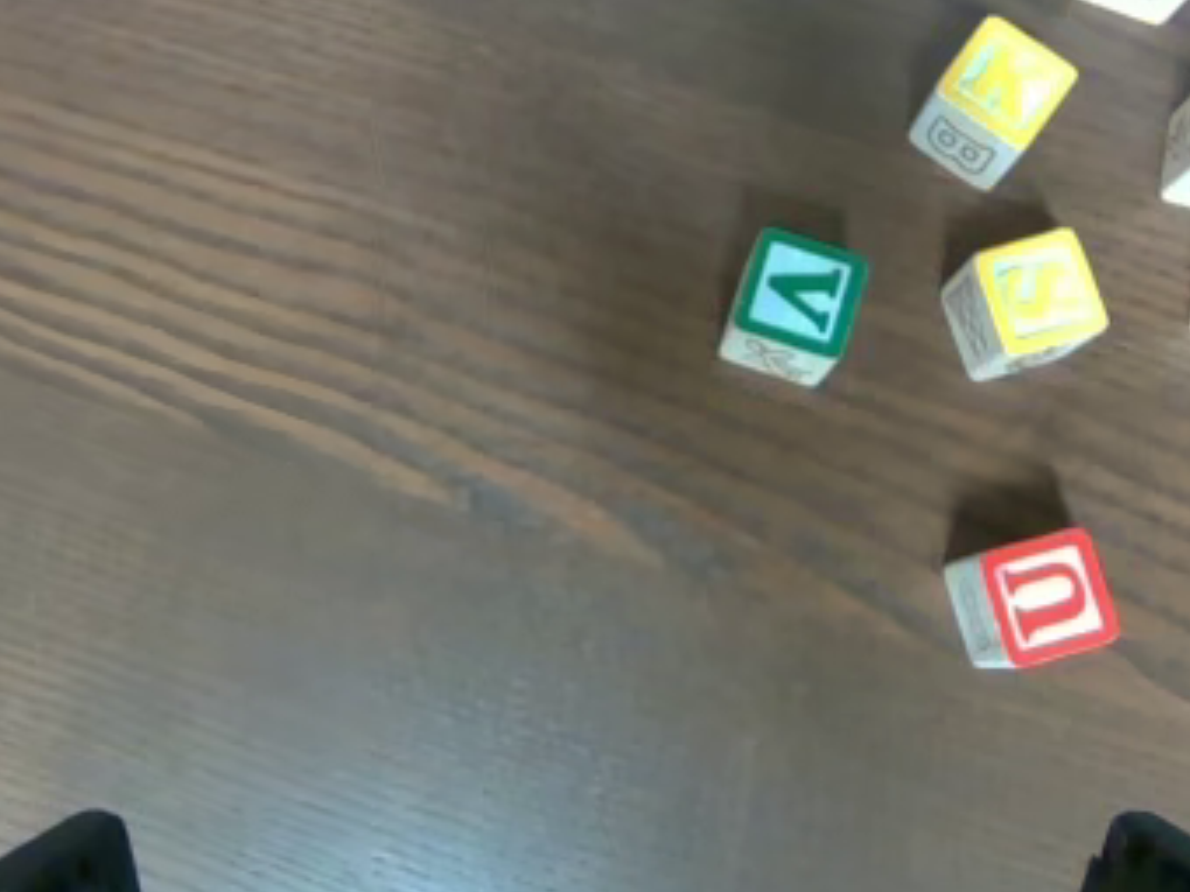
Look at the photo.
If you stood where the camera is, facing the same way, which way, right or left, would you turn your head to look straight at the yellow block @ column 1009, row 78? Right
To approach the wooden cube @ column 1034, row 606, should a gripper at the image's centre head left or right in the picture? Right
Scrolling through this picture from its lower end, which of the yellow block @ column 1009, row 78 or the wooden cube @ column 1034, row 606 do you come across first? The wooden cube
